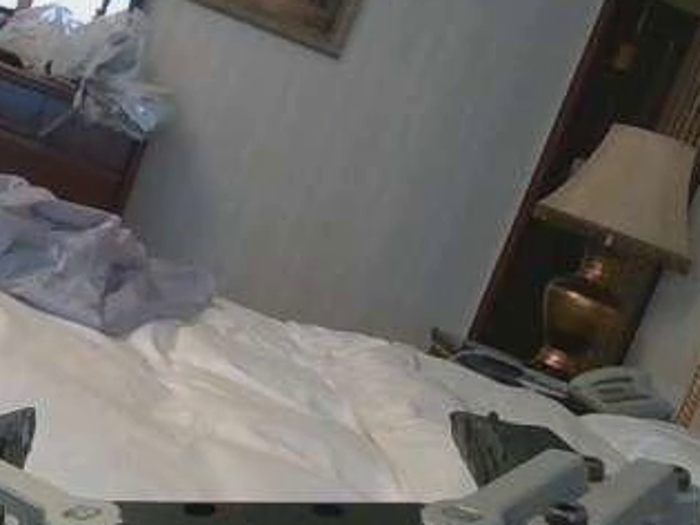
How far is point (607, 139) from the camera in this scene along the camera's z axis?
2591mm

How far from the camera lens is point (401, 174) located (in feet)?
12.43

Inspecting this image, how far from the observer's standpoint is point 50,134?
3.01 meters

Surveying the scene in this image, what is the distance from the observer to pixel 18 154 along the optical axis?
9.864 ft

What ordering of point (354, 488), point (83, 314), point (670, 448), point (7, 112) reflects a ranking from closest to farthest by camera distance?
point (354, 488) < point (83, 314) < point (670, 448) < point (7, 112)

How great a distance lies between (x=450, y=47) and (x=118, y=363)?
3000 millimetres

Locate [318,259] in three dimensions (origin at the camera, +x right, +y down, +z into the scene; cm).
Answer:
(-14.3, -1.7, 377.9)

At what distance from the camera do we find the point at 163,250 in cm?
364.4

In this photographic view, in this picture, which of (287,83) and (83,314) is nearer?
(83,314)

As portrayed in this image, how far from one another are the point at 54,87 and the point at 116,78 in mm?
227

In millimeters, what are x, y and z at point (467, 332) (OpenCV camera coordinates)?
(492, 299, 3925)

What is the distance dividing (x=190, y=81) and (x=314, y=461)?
9.456 ft

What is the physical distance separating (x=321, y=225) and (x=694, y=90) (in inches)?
60.04

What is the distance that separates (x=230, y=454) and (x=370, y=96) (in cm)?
301.4

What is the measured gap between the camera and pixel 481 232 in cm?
388.7

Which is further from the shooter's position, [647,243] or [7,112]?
[7,112]

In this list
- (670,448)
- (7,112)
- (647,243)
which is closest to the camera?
(670,448)

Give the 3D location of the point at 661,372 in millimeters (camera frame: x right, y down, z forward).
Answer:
(834, 297, 2560)

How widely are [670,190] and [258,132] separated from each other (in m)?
1.74

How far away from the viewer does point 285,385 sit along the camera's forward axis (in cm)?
123.3

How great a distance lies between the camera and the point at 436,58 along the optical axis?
3738mm

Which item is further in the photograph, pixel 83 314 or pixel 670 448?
pixel 670 448

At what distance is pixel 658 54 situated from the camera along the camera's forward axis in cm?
367.2
